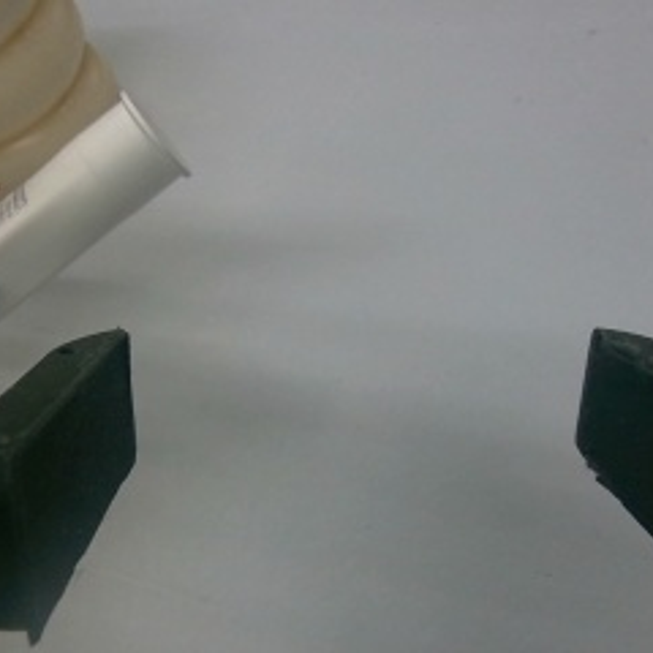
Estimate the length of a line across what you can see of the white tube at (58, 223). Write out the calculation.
True size ≈ 2.1 cm
Edges: (25, 185), (82, 251)
Apparent size = √((82 - 25)² + (251 - 185)²) = 87 px
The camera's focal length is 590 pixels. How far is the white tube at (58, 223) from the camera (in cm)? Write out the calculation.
Distance = focal length · true size / apparent size = 590 · 2.1 / 87 = 14.2 cm
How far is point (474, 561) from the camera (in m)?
0.162
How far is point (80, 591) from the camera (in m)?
0.180
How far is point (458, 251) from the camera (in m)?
0.213
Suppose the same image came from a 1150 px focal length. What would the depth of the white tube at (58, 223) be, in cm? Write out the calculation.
Distance = focal length · true size / apparent size = 1150 · 2.1 / 87 = 27.8 cm
